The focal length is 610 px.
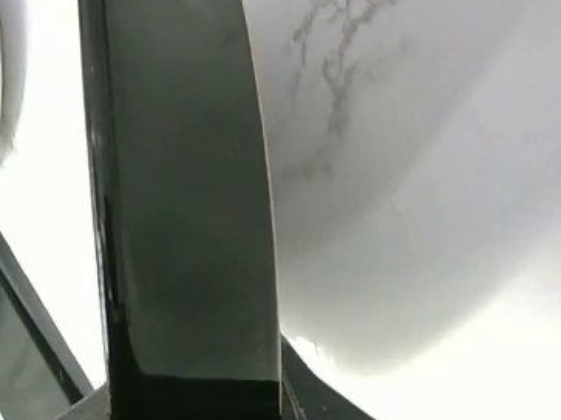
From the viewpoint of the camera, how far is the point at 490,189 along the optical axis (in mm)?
175

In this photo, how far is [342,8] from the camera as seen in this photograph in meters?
0.196

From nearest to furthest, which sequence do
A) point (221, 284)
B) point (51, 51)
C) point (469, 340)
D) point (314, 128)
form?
point (221, 284), point (469, 340), point (314, 128), point (51, 51)

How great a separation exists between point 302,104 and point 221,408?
0.481 ft

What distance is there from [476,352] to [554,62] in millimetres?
84

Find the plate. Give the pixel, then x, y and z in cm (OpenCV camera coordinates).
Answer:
(173, 179), at (-1.5, -0.4, 8.4)

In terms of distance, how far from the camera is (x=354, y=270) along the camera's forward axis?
0.211m

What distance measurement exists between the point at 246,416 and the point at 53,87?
28.4cm

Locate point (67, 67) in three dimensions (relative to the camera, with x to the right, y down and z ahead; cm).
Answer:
(-11.1, -7.4, 31.0)

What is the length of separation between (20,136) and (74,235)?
0.248 ft

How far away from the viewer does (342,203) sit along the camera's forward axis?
0.210 meters

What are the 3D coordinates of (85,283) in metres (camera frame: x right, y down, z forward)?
(-0.114, 0.043, 0.342)

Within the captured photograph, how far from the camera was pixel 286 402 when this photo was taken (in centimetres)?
9.5

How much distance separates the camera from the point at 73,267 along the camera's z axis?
1.143 feet

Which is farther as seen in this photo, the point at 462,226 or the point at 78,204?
the point at 78,204

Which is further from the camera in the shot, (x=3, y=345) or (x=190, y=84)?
(x=3, y=345)

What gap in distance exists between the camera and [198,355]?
0.269ft

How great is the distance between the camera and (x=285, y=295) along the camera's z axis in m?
0.235
